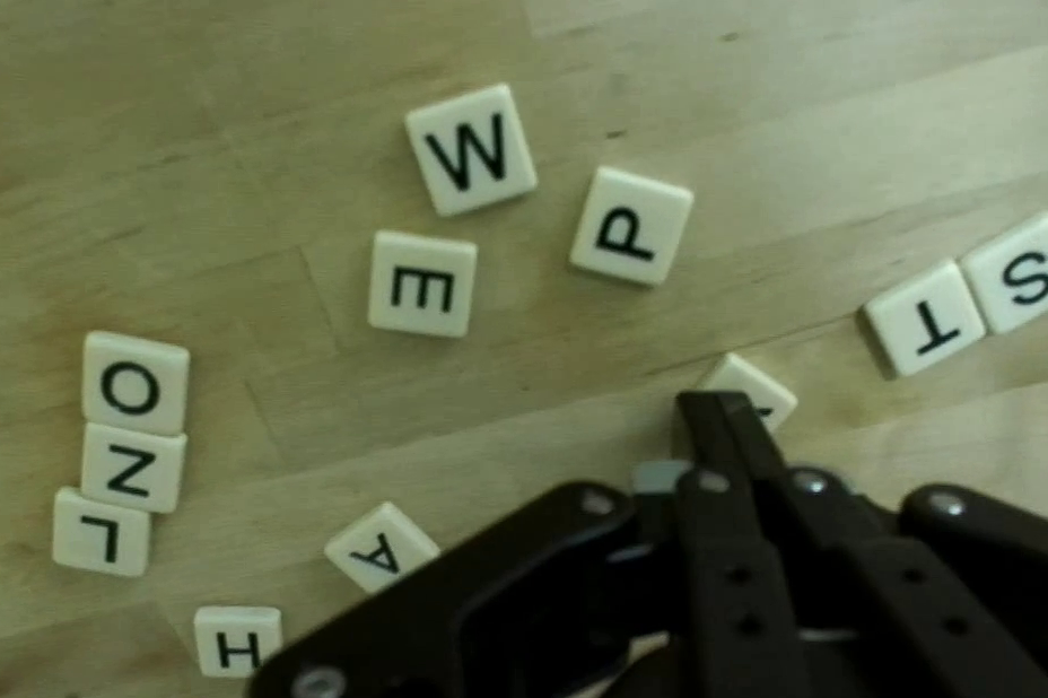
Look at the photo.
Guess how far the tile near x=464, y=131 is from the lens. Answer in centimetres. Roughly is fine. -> Around 14 cm
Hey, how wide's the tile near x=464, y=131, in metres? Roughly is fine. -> Around 0.02 m
